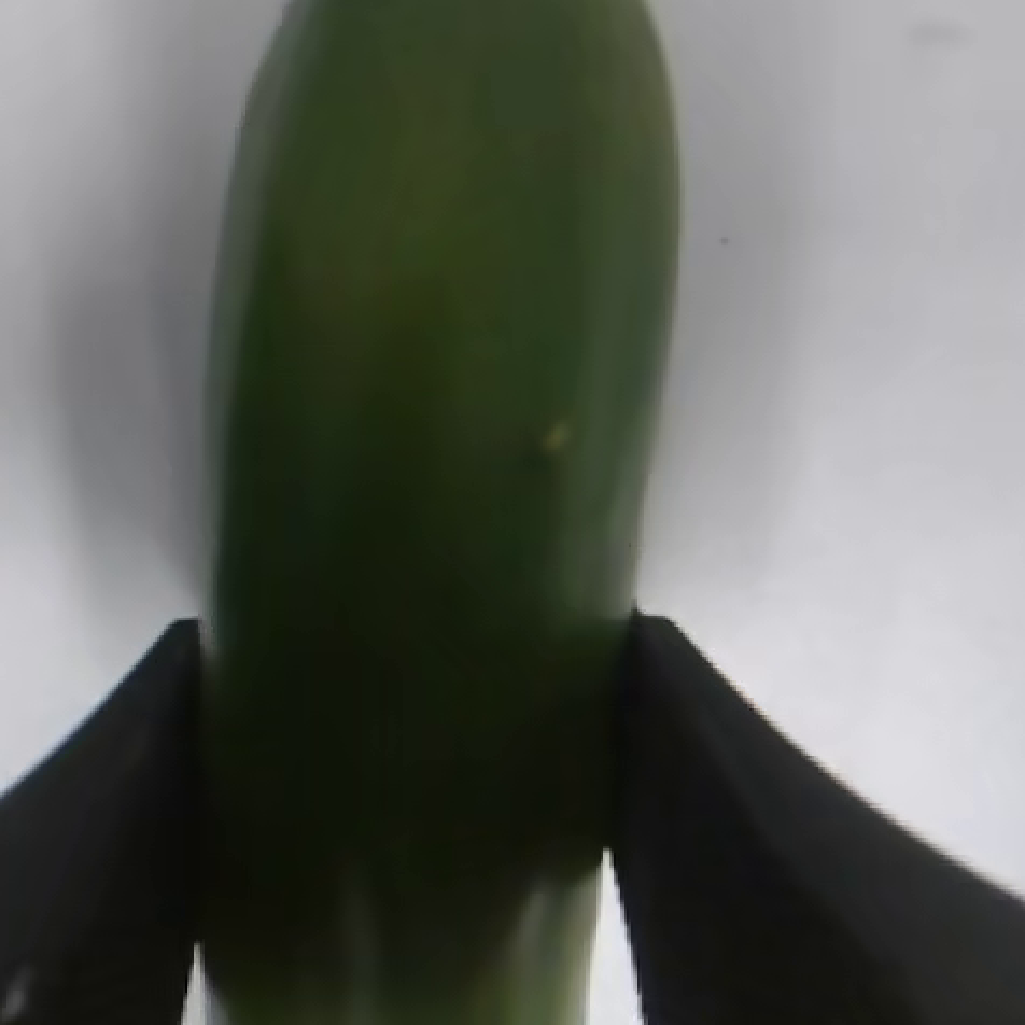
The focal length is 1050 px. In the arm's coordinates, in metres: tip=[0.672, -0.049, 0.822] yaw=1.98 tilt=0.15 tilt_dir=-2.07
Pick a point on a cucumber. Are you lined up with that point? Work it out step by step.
Cucumber: at (453, 229)
Where the gripper would land: (417, 690)
Gap right in the image ≈ 0.004 m
Gap up in the image ≈ 0.053 m
Image right, in the arm's axes = (cos(yaw), sin(yaw)) = (cos(1.98), sin(1.98)) = (-0.398, 0.917)
Image up, in the arm's axes = (-sin(yaw), cos(yaw)) = (-0.917, -0.398)
Move = gap right · image right + gap up · image up = 0.004 · (-0.398, 0.917) + 0.053 · (-0.917, -0.398) = (-0.050, -0.017) m
Goal = tip + move = (0.672, -0.049) + (-0.050, -0.017) = (0.622, -0.066) m
Distance to move = √((-0.050)² + (-0.017)²) = 0.053 m
Lined up (within 0.02 m)? 0.053 ≥ 0.02, so no
